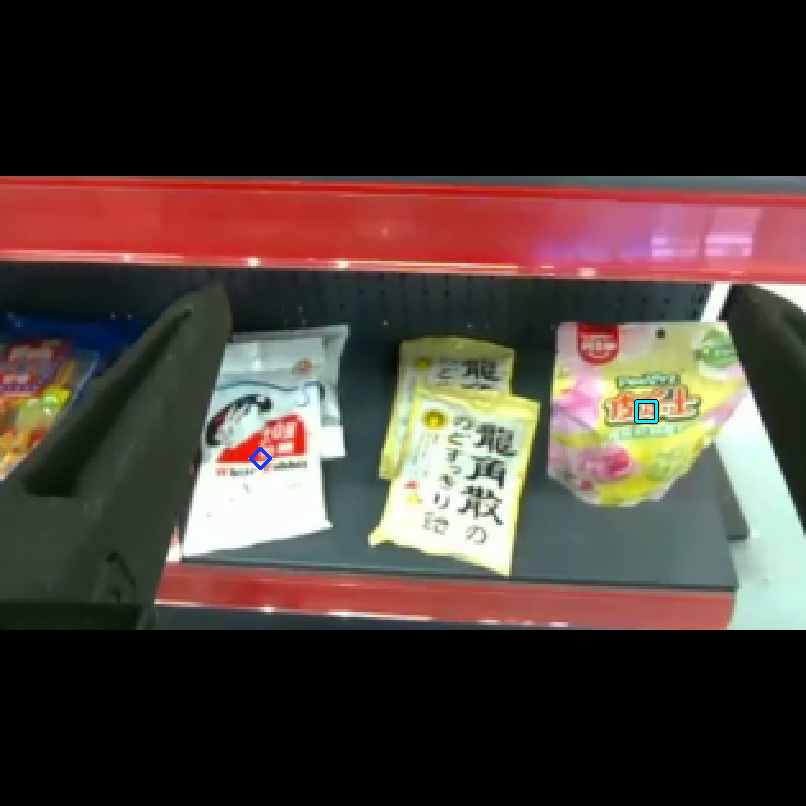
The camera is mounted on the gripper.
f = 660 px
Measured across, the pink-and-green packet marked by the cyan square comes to 161 mm.
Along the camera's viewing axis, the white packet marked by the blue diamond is 643 mm out.
